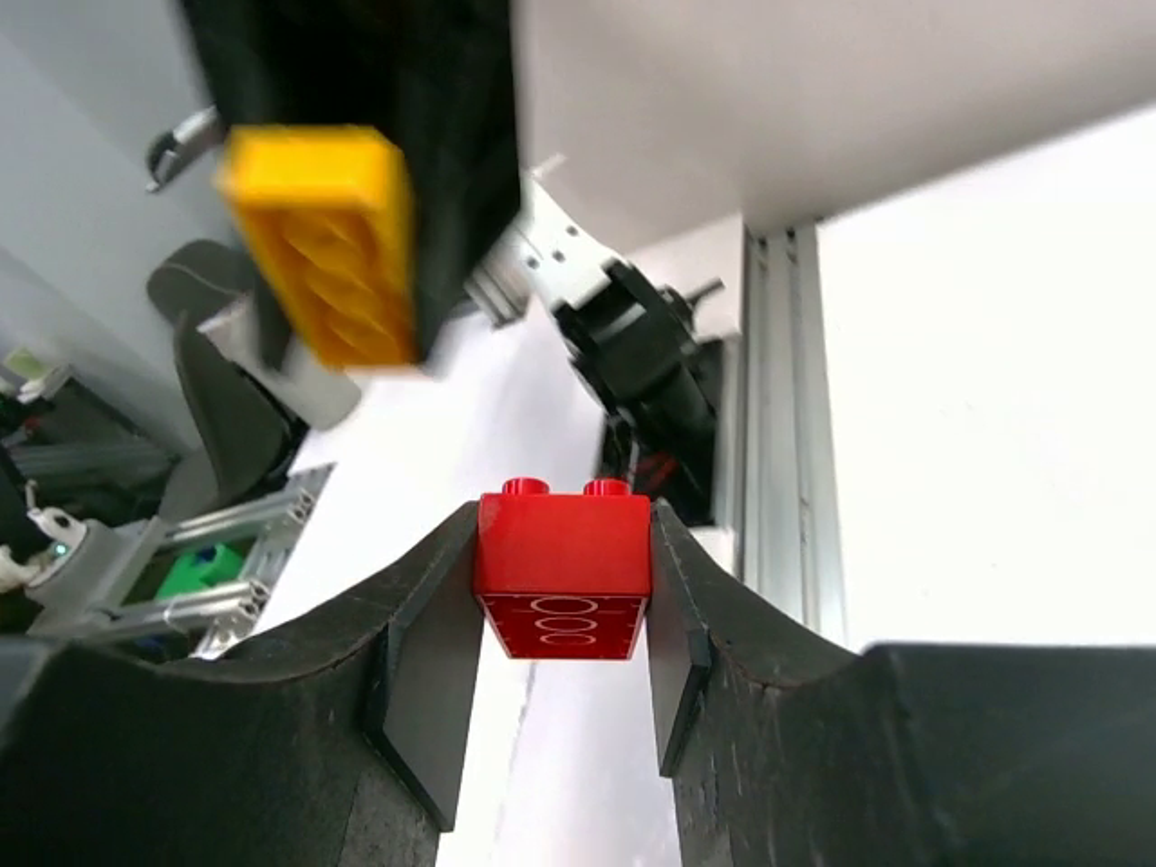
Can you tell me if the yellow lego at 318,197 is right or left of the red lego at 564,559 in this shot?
left
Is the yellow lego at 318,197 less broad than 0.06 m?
yes
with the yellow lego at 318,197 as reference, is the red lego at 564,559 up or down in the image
down
